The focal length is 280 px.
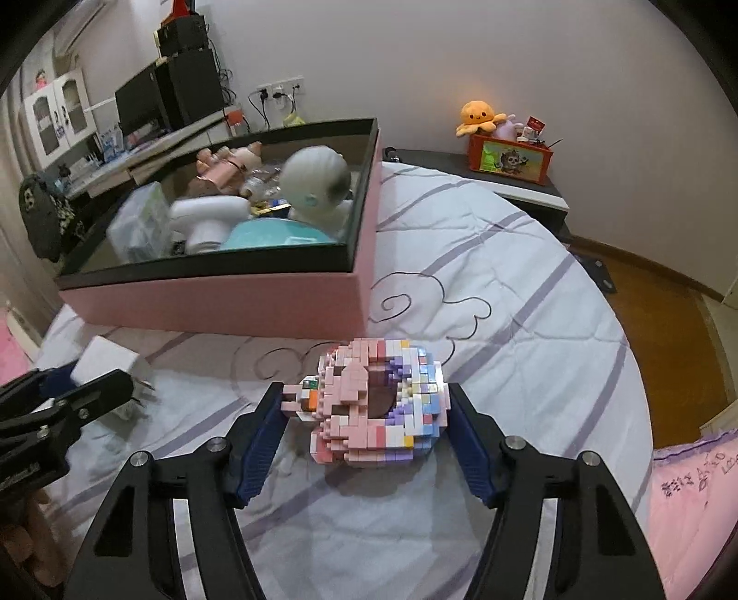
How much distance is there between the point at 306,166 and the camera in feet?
0.476

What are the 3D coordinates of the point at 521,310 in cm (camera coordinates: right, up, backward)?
(9.1, 0.3, -14.6)

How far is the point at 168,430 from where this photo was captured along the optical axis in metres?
0.118

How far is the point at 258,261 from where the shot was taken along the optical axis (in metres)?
0.111

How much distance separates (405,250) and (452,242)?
0.113 ft

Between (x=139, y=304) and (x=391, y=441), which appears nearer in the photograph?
(x=391, y=441)

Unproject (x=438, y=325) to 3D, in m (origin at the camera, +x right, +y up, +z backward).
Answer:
(0.039, -0.005, -0.145)

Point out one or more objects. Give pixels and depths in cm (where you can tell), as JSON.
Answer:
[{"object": "red toy bin", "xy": [510, 159], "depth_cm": 86.4}, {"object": "adapter", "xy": [109, 363]}, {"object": "box", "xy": [208, 305], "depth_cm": 13.2}]

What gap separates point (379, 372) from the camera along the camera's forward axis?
10.9 centimetres

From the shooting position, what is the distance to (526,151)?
0.812 metres

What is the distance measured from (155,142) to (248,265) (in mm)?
1340

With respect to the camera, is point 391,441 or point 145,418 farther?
point 145,418

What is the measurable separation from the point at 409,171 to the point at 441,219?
0.101m

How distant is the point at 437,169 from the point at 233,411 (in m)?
1.089

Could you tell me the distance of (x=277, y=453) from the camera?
0.366 feet

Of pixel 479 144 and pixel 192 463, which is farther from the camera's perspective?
pixel 479 144

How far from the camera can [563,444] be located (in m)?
0.097

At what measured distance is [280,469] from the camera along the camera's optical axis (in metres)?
0.107
